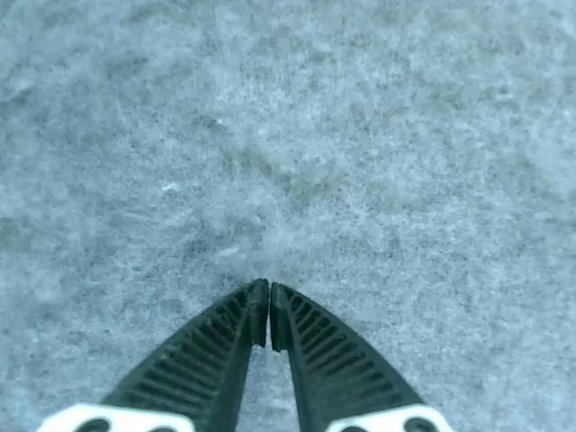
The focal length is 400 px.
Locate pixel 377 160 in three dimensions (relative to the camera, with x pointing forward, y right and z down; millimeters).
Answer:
(140, 27, -19)

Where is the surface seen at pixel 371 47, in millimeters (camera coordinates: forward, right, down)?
(146, 26, -61)

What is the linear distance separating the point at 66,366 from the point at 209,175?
78mm

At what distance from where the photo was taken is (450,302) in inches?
5.20

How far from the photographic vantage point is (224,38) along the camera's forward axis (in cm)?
14.8

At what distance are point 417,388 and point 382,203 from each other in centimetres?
6.0

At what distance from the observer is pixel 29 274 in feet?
0.45

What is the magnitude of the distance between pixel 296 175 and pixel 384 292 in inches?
1.94

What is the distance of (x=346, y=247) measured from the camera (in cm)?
13.6

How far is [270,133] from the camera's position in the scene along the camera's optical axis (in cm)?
14.2

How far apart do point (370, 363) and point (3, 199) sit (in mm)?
135

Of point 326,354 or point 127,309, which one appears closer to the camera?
point 326,354

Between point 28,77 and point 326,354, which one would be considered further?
point 28,77

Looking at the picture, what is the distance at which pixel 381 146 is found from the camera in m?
0.14

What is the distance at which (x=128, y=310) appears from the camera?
135 mm

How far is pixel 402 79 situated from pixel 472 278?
0.07 metres

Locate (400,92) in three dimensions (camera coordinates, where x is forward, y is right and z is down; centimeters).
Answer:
(14.3, 3.6, -4.4)

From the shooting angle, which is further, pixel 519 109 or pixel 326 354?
pixel 519 109

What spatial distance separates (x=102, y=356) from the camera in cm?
13.2

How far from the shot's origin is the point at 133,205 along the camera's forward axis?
140mm

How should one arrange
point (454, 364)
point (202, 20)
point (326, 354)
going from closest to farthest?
1. point (326, 354)
2. point (454, 364)
3. point (202, 20)

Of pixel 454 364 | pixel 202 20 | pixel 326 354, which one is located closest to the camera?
pixel 326 354
